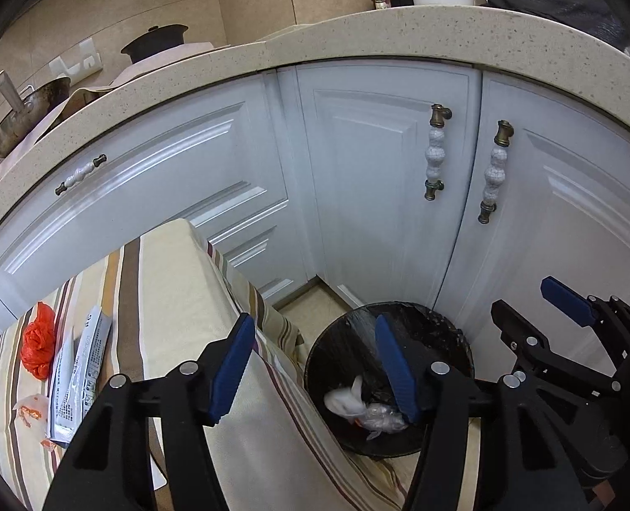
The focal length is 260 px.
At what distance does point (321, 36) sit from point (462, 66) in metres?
0.202

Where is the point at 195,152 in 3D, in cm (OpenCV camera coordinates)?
(-22.8, -19.7, 42.3)

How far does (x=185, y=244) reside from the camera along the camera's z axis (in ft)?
0.889

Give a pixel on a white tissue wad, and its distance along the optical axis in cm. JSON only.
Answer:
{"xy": [344, 401], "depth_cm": 40.3}

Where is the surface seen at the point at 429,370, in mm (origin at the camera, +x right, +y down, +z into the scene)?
(38, 38, 73)

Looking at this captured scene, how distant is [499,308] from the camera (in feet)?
0.424

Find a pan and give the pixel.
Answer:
[20, 115]

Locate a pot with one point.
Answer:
(155, 36)

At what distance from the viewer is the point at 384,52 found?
0.214 metres

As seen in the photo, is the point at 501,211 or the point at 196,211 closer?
the point at 501,211

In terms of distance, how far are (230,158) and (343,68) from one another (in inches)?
11.29

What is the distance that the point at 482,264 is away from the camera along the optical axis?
0.962 feet

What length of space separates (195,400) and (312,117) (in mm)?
479

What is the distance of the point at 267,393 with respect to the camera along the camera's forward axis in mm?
154

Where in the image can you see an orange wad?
(38, 347)

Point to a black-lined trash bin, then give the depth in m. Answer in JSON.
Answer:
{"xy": [447, 322], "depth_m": 0.384}

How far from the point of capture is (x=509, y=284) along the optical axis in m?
0.264

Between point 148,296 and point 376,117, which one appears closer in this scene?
point 148,296

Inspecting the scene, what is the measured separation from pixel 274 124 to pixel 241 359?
1.686 feet

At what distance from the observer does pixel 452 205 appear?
11.41 inches

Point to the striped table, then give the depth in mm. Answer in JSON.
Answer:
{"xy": [170, 285], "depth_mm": 224}

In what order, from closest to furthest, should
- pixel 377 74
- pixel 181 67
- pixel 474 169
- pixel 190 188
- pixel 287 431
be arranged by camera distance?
pixel 287 431
pixel 474 169
pixel 377 74
pixel 181 67
pixel 190 188

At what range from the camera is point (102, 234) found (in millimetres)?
368
